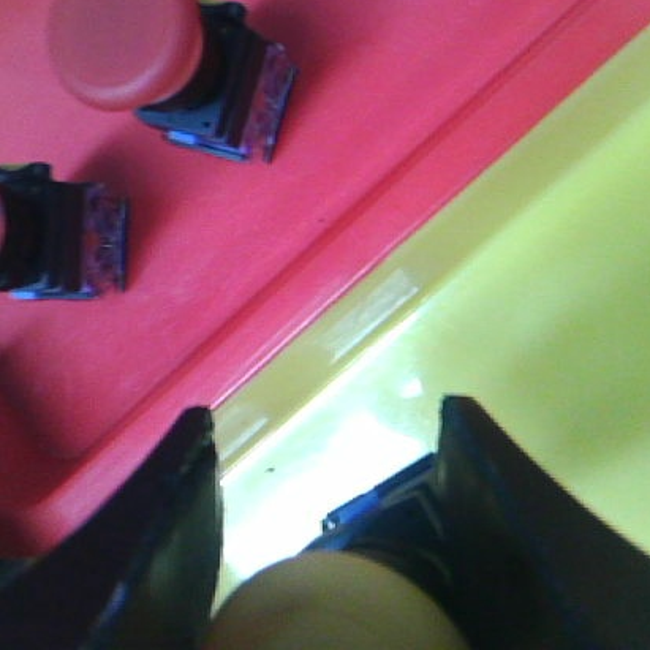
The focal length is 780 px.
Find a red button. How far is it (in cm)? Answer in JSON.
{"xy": [125, 16], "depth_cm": 18.0}
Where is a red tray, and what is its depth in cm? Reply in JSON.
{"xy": [438, 18], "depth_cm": 23.6}
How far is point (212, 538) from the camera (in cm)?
10.4
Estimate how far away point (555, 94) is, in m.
0.195
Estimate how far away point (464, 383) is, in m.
0.227
